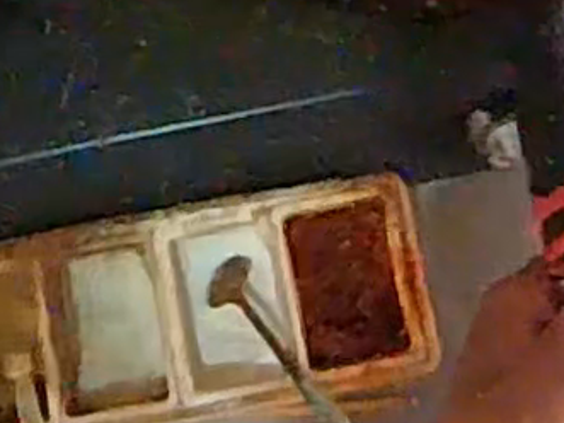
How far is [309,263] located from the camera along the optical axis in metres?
0.715

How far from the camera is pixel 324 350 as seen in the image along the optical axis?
723 millimetres

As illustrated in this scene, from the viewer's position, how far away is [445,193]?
2.454 ft

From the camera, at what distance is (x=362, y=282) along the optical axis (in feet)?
2.375

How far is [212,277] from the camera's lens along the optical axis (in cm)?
72.6

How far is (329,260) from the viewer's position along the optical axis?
0.718 meters

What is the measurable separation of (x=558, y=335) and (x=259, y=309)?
286 mm

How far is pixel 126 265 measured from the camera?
0.735m

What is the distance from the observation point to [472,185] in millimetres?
737

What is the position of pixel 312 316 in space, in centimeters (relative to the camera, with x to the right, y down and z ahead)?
(2.0, 6.6, 72.0)

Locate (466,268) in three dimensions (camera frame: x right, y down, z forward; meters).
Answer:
(0.122, 0.037, 0.747)

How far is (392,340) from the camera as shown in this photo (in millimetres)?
727

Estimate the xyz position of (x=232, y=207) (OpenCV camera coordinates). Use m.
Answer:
(-0.030, -0.003, 0.691)
